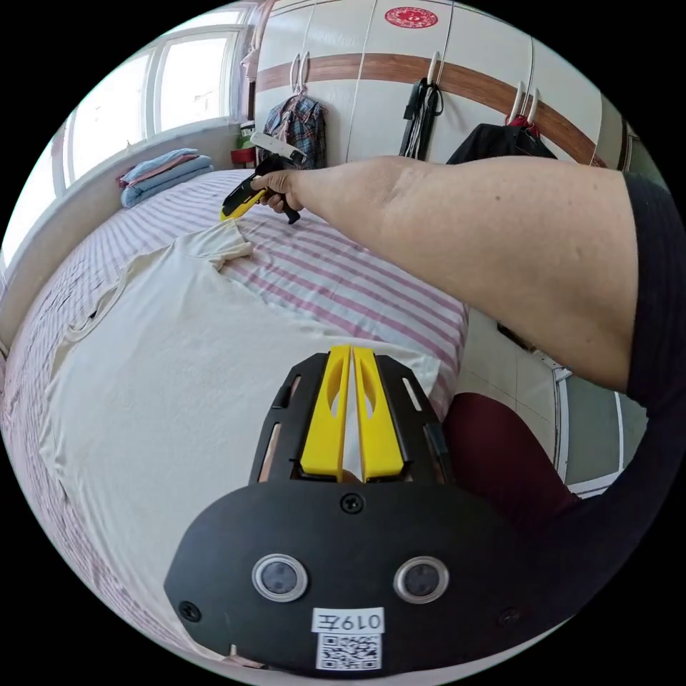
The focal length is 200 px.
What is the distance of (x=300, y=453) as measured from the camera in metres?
0.065

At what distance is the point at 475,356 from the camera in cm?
118.5

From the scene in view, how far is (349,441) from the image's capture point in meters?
0.207

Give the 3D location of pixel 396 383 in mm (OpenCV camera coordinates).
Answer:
(24, 16, 94)

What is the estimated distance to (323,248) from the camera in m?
0.407

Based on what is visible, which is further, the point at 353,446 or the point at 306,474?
the point at 353,446

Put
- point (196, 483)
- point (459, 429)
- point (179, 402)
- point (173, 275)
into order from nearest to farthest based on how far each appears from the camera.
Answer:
point (196, 483), point (179, 402), point (459, 429), point (173, 275)

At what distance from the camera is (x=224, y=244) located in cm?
38.0

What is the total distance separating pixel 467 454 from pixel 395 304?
26.2cm

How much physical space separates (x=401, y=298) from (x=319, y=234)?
0.853ft

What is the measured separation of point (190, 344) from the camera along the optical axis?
9.95 inches

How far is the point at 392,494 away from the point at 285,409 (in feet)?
0.176

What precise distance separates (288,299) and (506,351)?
1598 millimetres

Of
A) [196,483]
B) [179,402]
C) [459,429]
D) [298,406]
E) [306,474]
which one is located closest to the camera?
[306,474]

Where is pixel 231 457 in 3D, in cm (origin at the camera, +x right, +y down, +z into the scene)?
(-12.9, 12.2, 18.6)

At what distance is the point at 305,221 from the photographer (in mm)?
467

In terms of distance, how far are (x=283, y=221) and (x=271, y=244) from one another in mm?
123

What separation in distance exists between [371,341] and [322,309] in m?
0.100

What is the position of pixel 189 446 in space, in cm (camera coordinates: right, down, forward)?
(-18.7, 11.7, 18.1)

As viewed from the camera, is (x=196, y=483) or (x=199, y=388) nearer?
(x=196, y=483)

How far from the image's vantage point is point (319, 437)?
7.1 cm

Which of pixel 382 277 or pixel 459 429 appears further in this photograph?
pixel 382 277

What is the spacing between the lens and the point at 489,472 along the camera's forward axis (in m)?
0.209
